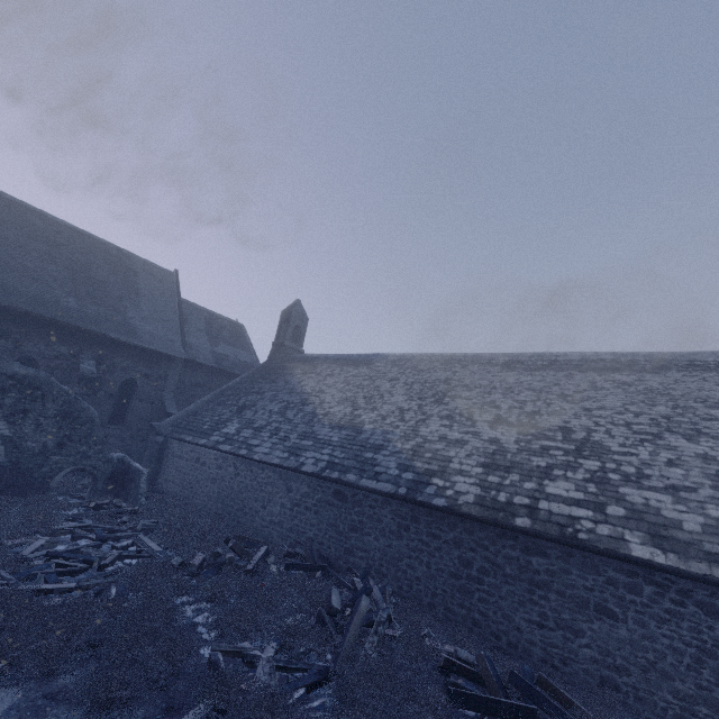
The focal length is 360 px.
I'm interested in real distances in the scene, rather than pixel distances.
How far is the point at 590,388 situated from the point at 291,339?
57.8ft

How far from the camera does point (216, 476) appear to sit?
50.1 feet

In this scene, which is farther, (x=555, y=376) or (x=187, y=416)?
(x=187, y=416)

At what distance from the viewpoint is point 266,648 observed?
6.55 metres

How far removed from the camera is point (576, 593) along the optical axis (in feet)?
24.4

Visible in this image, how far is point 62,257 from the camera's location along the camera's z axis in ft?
62.0

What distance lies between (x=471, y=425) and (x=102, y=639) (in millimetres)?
10391

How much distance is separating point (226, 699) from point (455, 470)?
725 centimetres

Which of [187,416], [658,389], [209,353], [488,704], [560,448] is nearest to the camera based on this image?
[488,704]

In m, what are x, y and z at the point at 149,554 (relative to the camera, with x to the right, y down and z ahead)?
(-5.76, 5.36, 9.89)

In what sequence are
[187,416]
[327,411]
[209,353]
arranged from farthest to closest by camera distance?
[209,353], [187,416], [327,411]

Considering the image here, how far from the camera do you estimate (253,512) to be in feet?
44.0

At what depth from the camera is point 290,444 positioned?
14125mm

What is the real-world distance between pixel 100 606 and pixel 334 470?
663 cm

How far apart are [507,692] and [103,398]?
20.1m

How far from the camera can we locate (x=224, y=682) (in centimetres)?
517

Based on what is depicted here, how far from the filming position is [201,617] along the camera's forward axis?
693 centimetres

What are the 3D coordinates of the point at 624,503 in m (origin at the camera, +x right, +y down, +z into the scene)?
(5.88, 3.21, 8.00)

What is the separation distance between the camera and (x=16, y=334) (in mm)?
15727

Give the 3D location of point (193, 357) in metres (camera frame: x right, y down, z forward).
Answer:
(-10.23, -0.10, 22.20)

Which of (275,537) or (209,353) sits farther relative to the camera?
(209,353)

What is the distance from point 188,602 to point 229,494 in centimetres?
732

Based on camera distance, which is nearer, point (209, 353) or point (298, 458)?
point (298, 458)
